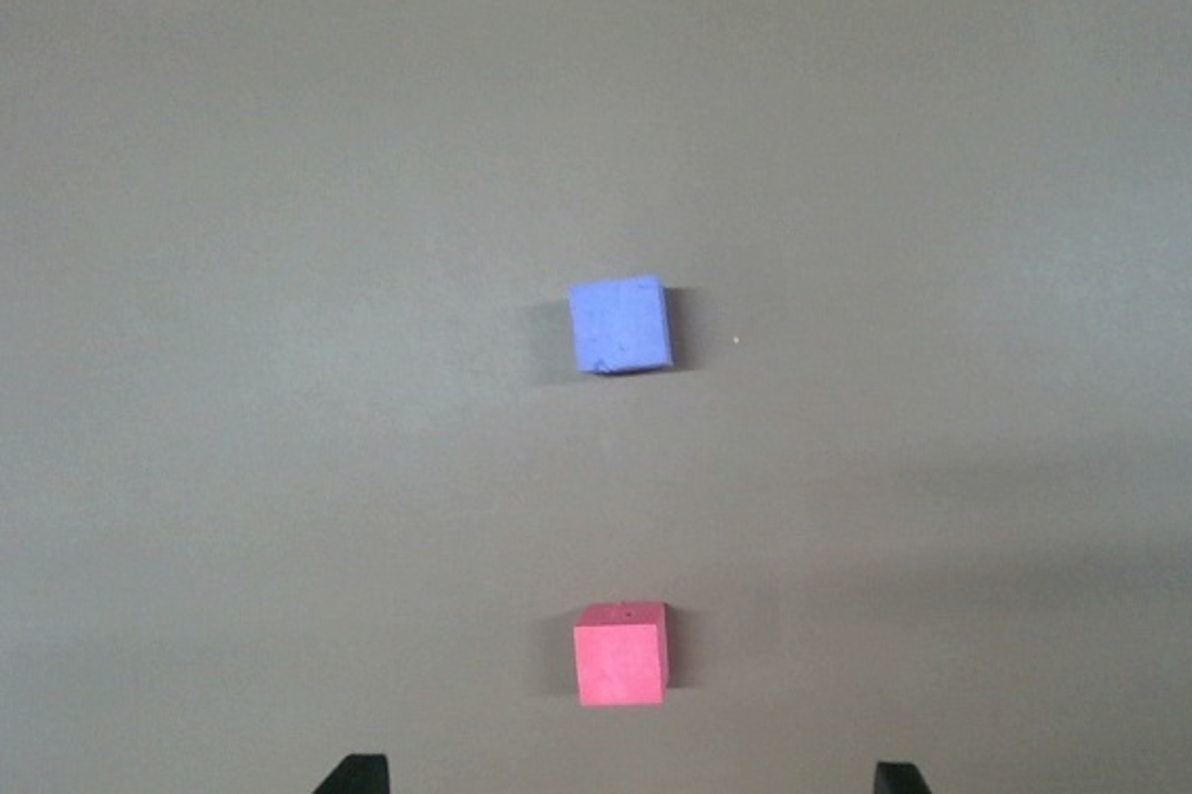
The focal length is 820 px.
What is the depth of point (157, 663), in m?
0.671
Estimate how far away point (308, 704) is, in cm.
66.9
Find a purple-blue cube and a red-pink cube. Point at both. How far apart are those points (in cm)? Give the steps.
Purple-blue cube: at (619, 314), depth ≈ 55.5 cm
Red-pink cube: at (619, 636), depth ≈ 58.7 cm
Difference across the image ≈ 22.3 cm
Depth difference = 58.7 − 55.5 = 3.2 cm
Total distance = √(difference across the image² + depth difference²) = √(22.3² + 3.2²) = 22.5 cm
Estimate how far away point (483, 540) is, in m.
0.643
